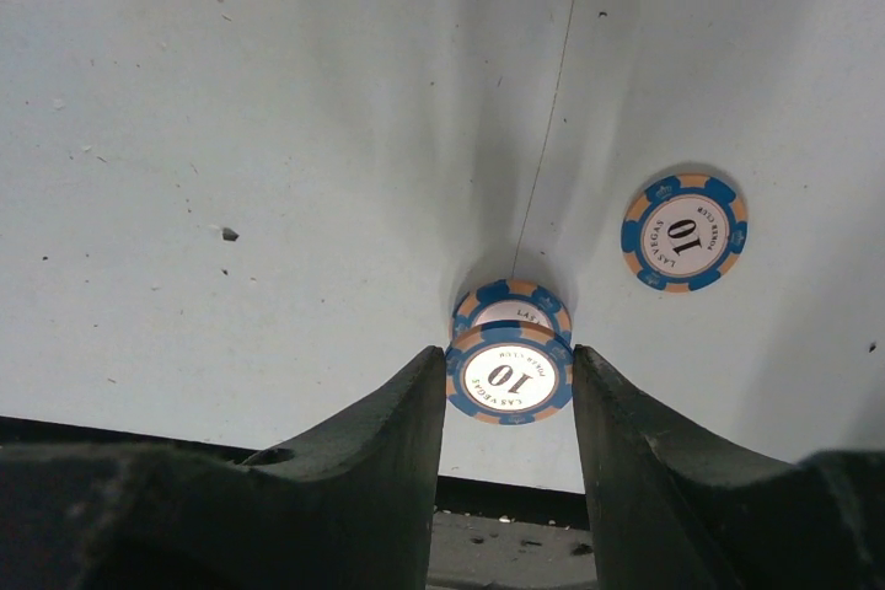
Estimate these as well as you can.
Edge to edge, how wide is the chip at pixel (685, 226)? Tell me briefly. Best guess: 4.0 cm.
